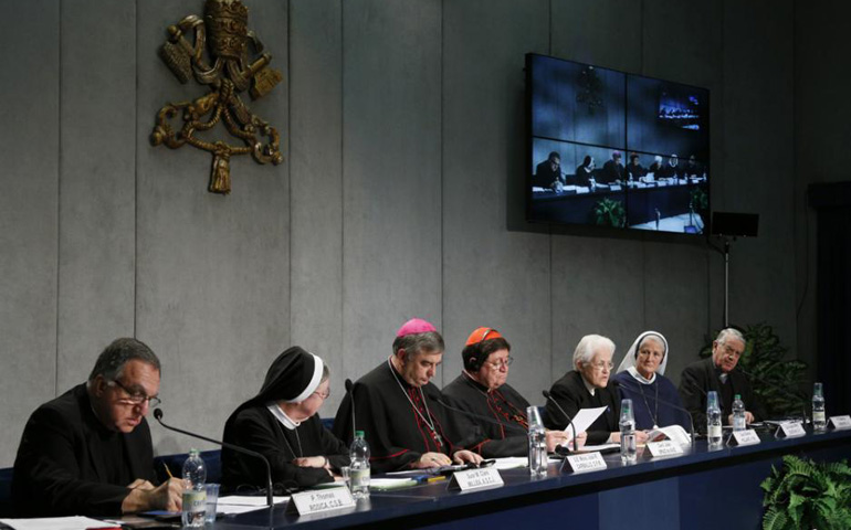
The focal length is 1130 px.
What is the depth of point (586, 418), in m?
4.953
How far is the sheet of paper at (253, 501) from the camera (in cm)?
339.8
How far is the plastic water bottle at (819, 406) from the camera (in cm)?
616.8
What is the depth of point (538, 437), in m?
4.066
